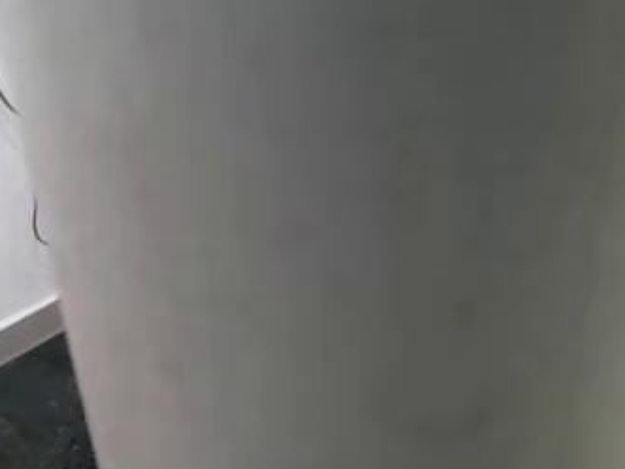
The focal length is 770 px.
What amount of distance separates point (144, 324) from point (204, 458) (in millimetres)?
10

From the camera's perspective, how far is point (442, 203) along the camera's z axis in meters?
0.042

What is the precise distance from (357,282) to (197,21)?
1.7cm

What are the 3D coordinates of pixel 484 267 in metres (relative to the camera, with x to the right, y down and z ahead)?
(0.010, 0.002, 0.043)

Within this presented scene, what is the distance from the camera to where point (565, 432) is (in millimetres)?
48

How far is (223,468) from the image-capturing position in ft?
0.163

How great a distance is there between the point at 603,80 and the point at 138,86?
0.082 feet

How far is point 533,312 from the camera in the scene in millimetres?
45

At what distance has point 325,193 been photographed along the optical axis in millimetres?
43

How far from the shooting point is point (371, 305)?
4.4 centimetres

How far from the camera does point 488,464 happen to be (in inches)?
1.87

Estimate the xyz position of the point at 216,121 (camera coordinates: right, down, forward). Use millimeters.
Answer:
(-5, -6, 42)

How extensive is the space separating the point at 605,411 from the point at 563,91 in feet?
0.068

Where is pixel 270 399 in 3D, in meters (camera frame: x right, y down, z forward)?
(-0.003, 0.010, 0.047)

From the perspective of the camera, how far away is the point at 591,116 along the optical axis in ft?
0.137

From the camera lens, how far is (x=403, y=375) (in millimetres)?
45

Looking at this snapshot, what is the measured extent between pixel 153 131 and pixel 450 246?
1.8 centimetres
